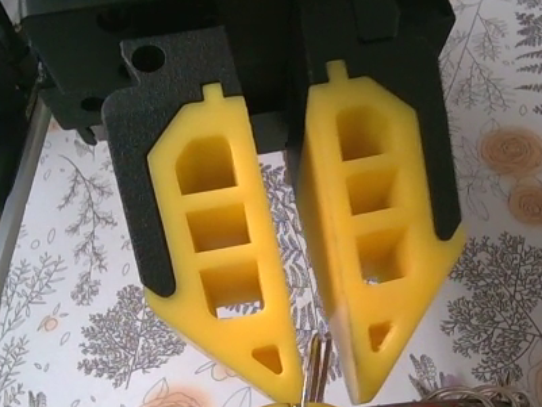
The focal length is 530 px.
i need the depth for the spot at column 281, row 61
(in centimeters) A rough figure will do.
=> about 13 cm
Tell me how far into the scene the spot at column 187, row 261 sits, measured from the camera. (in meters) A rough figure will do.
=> about 0.10 m
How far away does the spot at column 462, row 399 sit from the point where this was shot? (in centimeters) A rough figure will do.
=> about 22 cm
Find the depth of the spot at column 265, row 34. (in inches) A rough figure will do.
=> about 5 in
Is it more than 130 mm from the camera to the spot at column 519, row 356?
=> yes
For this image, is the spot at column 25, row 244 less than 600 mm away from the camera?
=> yes
